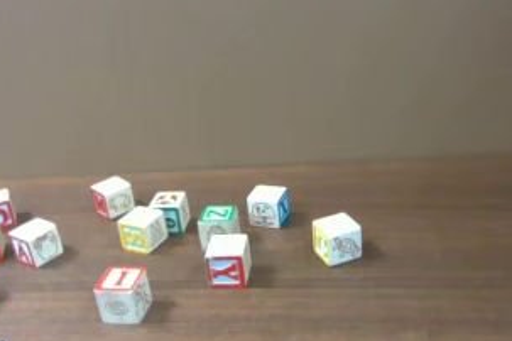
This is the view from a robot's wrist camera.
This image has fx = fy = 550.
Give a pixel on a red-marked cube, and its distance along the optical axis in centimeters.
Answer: (122,294), 39 centimetres
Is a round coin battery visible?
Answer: No
